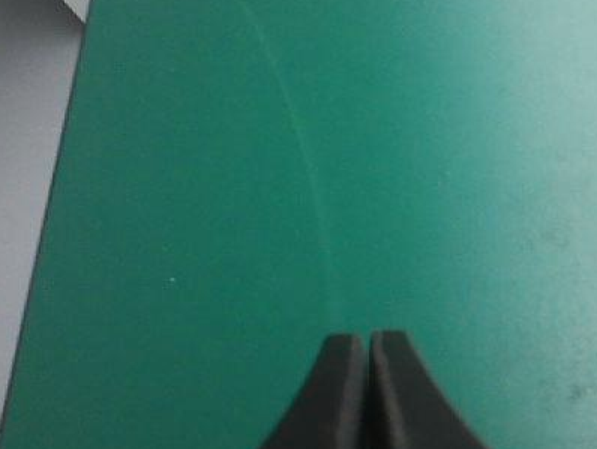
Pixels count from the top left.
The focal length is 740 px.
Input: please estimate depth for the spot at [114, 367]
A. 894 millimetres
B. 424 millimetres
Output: B. 424 millimetres
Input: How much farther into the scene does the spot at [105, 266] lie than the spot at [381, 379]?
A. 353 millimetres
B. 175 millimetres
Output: A. 353 millimetres
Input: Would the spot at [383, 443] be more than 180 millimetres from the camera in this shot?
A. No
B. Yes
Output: A. No
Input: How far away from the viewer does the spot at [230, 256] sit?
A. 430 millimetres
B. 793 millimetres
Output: A. 430 millimetres
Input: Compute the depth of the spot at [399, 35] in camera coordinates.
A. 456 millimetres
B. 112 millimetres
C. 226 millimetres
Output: A. 456 millimetres
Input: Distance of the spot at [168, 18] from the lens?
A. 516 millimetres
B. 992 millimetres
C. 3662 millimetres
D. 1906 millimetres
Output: A. 516 millimetres
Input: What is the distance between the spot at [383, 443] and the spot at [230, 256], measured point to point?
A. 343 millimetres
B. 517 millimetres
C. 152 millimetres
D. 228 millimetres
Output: A. 343 millimetres
